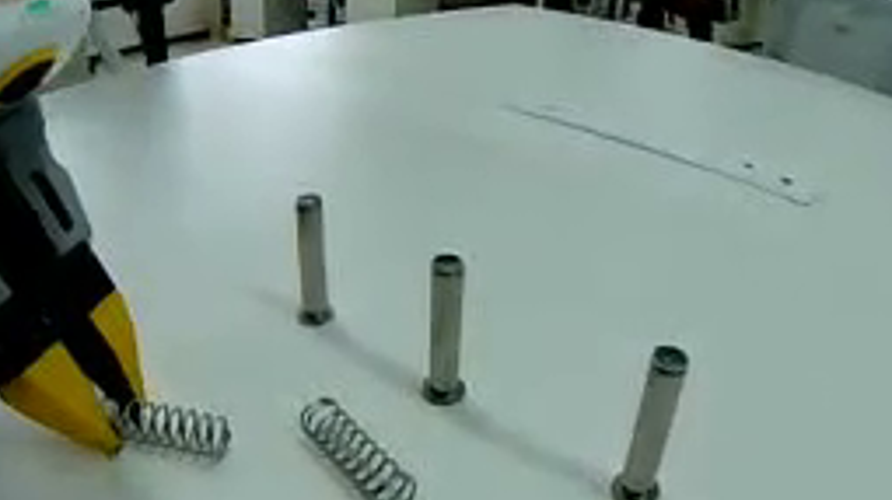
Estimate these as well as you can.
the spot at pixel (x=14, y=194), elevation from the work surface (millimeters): 91
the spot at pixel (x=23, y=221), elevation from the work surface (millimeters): 82
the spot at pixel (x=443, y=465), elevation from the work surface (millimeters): 0
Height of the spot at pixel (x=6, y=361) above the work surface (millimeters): 50
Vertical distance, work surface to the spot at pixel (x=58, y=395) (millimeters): 33
